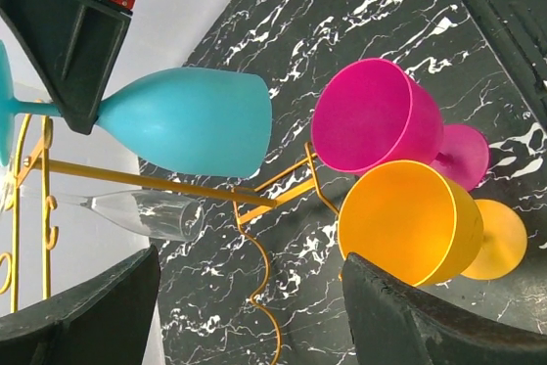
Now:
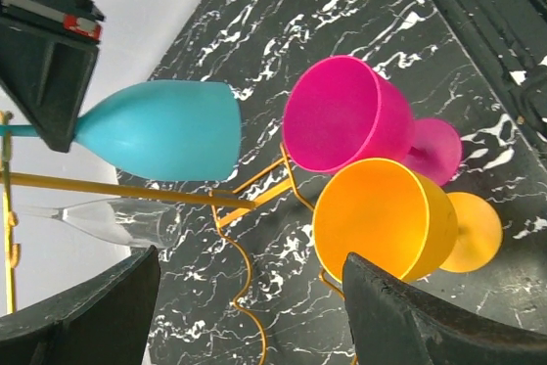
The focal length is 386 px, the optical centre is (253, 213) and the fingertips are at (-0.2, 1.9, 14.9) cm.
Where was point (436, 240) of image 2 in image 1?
[461, 245]
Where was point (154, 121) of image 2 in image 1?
[181, 109]
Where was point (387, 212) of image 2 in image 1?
[411, 216]
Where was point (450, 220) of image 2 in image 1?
[477, 226]
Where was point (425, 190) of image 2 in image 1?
[453, 194]
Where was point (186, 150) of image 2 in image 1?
[212, 143]
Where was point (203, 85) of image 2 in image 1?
[235, 76]
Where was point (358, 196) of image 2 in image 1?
[384, 197]
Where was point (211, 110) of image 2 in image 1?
[243, 102]
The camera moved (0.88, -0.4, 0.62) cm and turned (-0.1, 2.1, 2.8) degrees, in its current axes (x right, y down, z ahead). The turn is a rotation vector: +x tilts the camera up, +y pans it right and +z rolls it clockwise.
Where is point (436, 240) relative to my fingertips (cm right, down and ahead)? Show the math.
Match in image 1: (461, 245)
Lens distortion: small
With the camera's turn undone = (461, 245) rotated by (0.1, -2.1, -2.8) degrees = (444, 234)
Shift in x = 444 − 436 = 8 px, too small to triangulate
Estimated depth ≈ 23.0 cm
Right of the camera = (x − centre x) × depth ÷ focal length = (436 − 253) × 23.0 ÷ 386 = 10.9 cm
Down from the camera = (y − centre y) × depth ÷ focal length = (240 − 213) × 23.0 ÷ 386 = 1.6 cm
From the fingertips = (right, down, depth) − fingertips = (10.9, 1.6, 23.0) − (-0.2, 1.9, 14.9) = (11.1, -0.3, 8.1) cm
Between the fingers? no
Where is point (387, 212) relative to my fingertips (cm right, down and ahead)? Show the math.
Match in image 1: (411, 216)
Lens distortion: small
With the camera's turn undone = (411, 216) rotated by (0.1, -2.1, -2.8) degrees = (395, 208)
Shift in x = 395 − 387 = 8 px, too small to triangulate
Estimated depth ≈ 29.6 cm
Right of the camera = (x − centre x) × depth ÷ focal length = (387 − 253) × 29.6 ÷ 386 = 10.3 cm
Down from the camera = (y − centre y) × depth ÷ focal length = (212 − 213) × 29.6 ÷ 386 = -0.1 cm
From the fingertips = (right, down, depth) − fingertips = (10.3, -0.1, 29.6) − (-0.2, 1.9, 14.9) = (10.5, -2.0, 14.7) cm
Between the fingers? no
